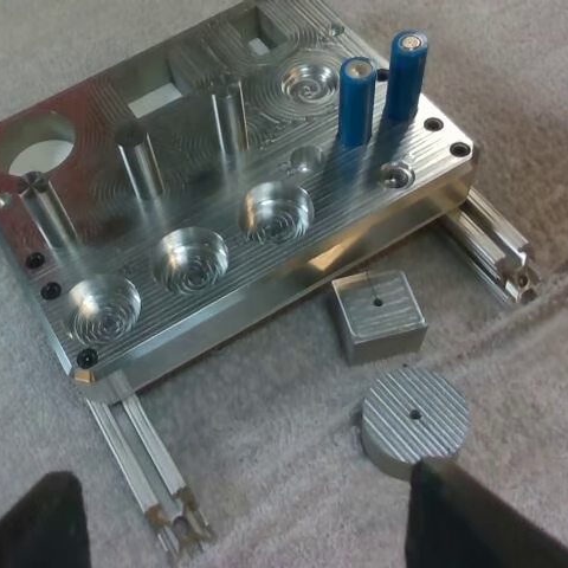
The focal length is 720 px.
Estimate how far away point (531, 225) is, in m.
0.423
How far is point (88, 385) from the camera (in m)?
0.352
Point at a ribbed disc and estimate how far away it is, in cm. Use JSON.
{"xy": [413, 414], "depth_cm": 34.7}
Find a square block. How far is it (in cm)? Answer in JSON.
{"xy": [379, 314], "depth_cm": 37.4}
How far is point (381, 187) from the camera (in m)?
0.378
